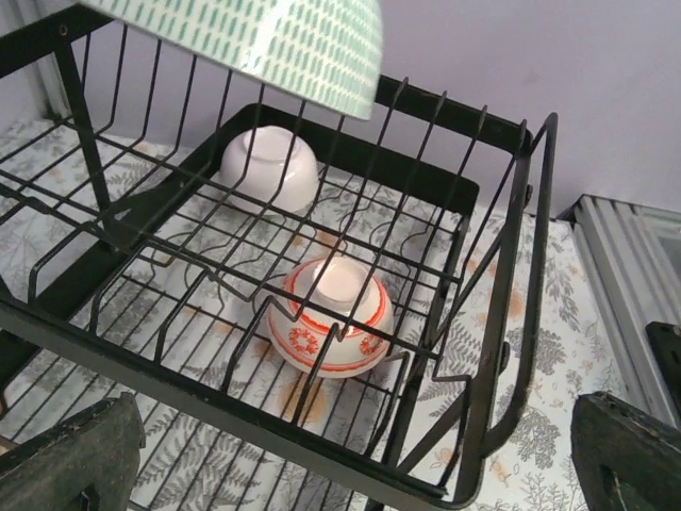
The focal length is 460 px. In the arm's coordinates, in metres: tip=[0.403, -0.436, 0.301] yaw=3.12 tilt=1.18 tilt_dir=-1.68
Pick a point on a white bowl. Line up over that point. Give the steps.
White bowl: at (259, 180)
Spot straight below the gripper: (325, 478)
Error right in the image ≈ -0.053 m
Error up in the image ≈ 0.327 m
Image right, in the arm's axes = (cos(yaw), sin(yaw)) = (cos(3.12), sin(3.12)) = (-1.000, 0.022)
Image up, in the arm's axes = (-sin(yaw), cos(yaw)) = (-0.022, -1.000)
Move = error right * image right + error up * image up = -0.053 * (-1.000, 0.022) + 0.327 * (-0.022, -1.000) = (0.046, -0.328) m
New position = tip + move = (0.403, -0.436) + (0.046, -0.328) = (0.449, -0.764) m
Distance to move = sqrt(0.046^2 + (-0.328)^2) = 0.331 m
Already lined up (within 0.02 m)? 0.331 >= 0.02, so no
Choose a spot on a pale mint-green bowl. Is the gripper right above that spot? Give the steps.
Pale mint-green bowl: at (303, 45)
Spot straight below the gripper: (325, 478)
Error right in the image ≈ -0.020 m
Error up in the image ≈ 0.070 m
Image right, in the arm's axes = (cos(yaw), sin(yaw)) = (cos(3.12), sin(3.12)) = (-1.000, 0.022)
Image up, in the arm's axes = (-sin(yaw), cos(yaw)) = (-0.022, -1.000)
Move = error right * image right + error up * image up = -0.020 * (-1.000, 0.022) + 0.070 * (-0.022, -1.000) = (0.018, -0.070) m
New position = tip + move = (0.403, -0.436) + (0.018, -0.070) = (0.421, -0.506) m
Distance to move = sqrt(0.018^2 + (-0.070)^2) = 0.072 m
Lined up (within 0.02 m)? 0.072 >= 0.02, so no
